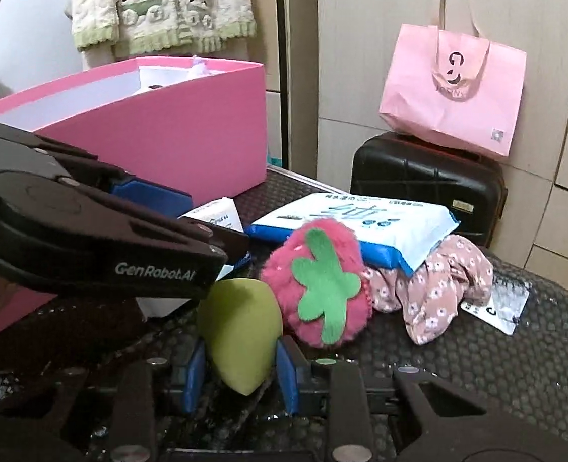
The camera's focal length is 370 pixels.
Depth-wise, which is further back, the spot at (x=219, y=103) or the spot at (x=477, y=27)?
the spot at (x=477, y=27)

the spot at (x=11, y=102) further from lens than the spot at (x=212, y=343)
yes

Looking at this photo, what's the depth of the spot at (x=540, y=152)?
77.6 centimeters

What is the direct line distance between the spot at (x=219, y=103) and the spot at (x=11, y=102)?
23.3 centimeters

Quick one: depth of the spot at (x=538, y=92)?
71.2 centimeters

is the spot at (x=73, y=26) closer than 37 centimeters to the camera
no

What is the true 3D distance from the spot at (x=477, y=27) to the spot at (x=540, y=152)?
33.8 centimeters

